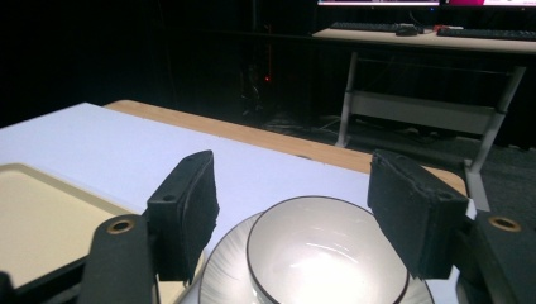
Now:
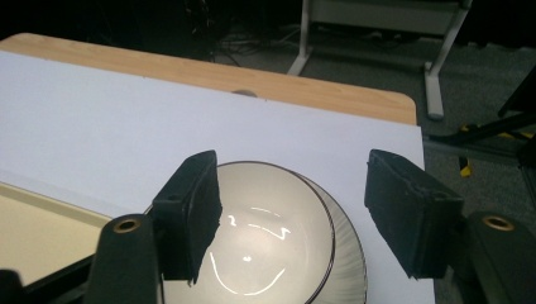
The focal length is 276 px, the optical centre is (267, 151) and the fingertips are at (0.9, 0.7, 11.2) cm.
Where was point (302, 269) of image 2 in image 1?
[371, 300]
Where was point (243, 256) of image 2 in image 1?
[311, 288]
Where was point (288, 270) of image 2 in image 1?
[358, 302]
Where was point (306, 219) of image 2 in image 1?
[374, 253]
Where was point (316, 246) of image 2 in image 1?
[386, 280]
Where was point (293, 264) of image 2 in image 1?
[362, 297]
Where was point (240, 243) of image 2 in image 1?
[308, 278]
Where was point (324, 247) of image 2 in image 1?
[395, 281]
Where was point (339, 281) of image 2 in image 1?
out of view
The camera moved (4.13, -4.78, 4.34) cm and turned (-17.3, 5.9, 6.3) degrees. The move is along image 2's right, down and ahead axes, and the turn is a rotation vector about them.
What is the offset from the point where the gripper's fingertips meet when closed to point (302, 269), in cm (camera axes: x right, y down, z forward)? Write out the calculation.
In image 1: (371, 300)
Lens distortion: small
Corrected for the turn = (371, 300) rotated by (17.3, -5.9, -6.3) degrees = (341, 193)
Disparity in y = 193 - 269 = -76 px
Pixels from centre = 193 - 151 = 42 px
Depth = (focal length · move down - pixels from centre · move ahead) / disparity = (276 · (-4.78) - 42 · 4.34) / (-76) = (-1319.28 - 182.28) / (-76) = -1501.56 / (-76) = 19.8 cm
Right of the camera = (x - centre x) · depth / focal length = (302 - 267) · 19.8 / 276 = 2.5 cm
Down from the camera = (y - centre y) · depth / focal length = (269 - 151) · 19.8 / 276 = 8.5 cm
Offset = (right, down, depth) - fingertips = (2.5, 8.5, 19.8) - (0.9, 0.7, 11.2) = (1.6, 7.8, 8.6) cm
Between the fingers? no
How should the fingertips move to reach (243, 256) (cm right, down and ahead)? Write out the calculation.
In image 1: (311, 288)
Lens distortion: small
Corrected for the turn = (311, 288) rotated by (17.3, -5.9, -6.3) degrees = (288, 191)
Disparity in y = 191 - 256 = -65 px
Pixels from centre = 191 - 151 = 40 px
Depth = (focal length · move down - pixels from centre · move ahead) / disparity = (276 · (-4.78) - 40 · 4.34) / (-65) = (-1319.28 - 173.6) / (-65) = -1492.88 / (-65) = 23.0 cm
Right of the camera = (x - centre x) · depth / focal length = (243 - 267) · 23.0 / 276 = -2.0 cm
Down from the camera = (y - centre y) · depth / focal length = (256 - 151) · 23.0 / 276 = 8.8 cm
Offset = (right, down, depth) - fingertips = (-2.0, 8.8, 23.0) - (0.9, 0.7, 11.2) = (-2.9, 8.1, 11.8) cm
Between the fingers? no
